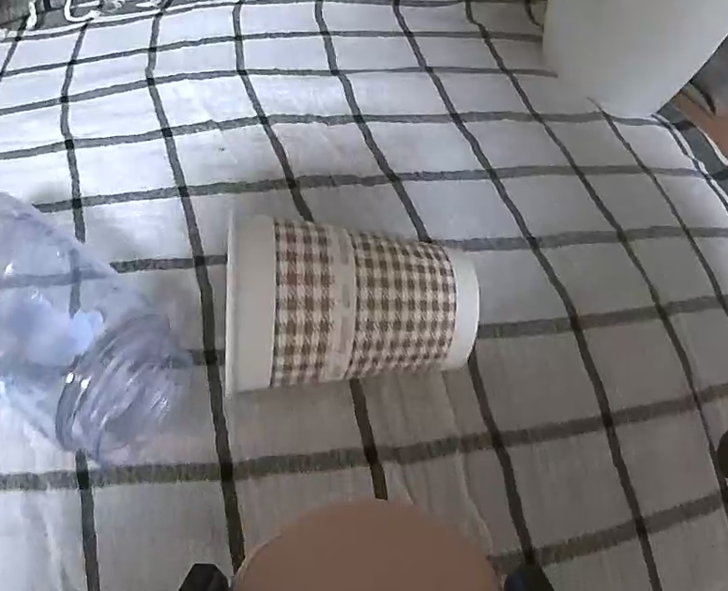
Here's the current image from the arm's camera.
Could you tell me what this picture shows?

A paper cup with a brown and white checked pattern lies on its side on a white cloth with dark grid lines, with a clear plastic bottle to its left and part of a white object at the upper right.

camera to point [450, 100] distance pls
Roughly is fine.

370 mm

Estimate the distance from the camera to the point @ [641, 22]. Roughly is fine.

327 mm

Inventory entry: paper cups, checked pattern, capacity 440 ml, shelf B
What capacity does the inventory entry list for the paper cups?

The listed capacity is 440 ml.

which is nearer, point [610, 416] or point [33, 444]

point [33, 444]

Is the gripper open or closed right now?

I can't tell for sure, because only a rounded part and two dark tips show at the bottom edge.

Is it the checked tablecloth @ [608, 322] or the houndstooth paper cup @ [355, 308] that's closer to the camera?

the houndstooth paper cup

